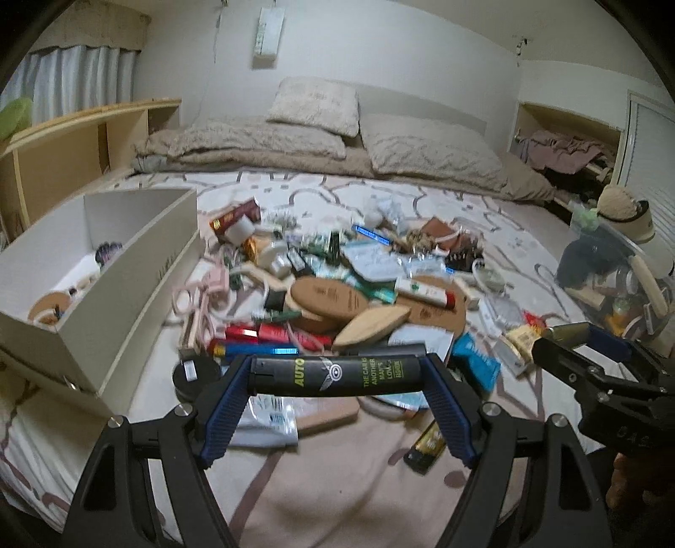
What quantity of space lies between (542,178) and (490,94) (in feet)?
1.958

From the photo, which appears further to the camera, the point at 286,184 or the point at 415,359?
the point at 286,184

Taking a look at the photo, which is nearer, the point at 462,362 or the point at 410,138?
the point at 462,362

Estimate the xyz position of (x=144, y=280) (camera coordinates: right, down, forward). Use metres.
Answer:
(-0.192, -0.010, 0.210)

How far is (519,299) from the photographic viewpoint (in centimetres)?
38.0

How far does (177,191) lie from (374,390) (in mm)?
388

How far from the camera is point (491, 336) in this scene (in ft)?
0.974

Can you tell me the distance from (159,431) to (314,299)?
0.766 ft

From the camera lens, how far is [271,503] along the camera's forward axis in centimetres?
13.6

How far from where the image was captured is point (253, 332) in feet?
0.849

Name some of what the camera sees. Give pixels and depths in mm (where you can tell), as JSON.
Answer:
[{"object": "clear bin", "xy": [624, 278]}, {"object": "black lighter", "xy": [337, 374], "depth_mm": 106}, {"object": "white box", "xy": [126, 294], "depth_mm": 178}, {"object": "wooden shelf", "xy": [84, 139]}]

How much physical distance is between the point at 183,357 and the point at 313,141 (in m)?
0.881

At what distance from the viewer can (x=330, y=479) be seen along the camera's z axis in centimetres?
15.7

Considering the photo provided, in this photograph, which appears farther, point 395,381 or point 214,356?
point 214,356

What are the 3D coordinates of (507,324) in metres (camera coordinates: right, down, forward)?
(0.243, 0.049, 0.305)

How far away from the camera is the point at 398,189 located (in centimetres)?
78.4

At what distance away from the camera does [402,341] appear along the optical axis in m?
0.261

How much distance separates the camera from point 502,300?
34.6cm
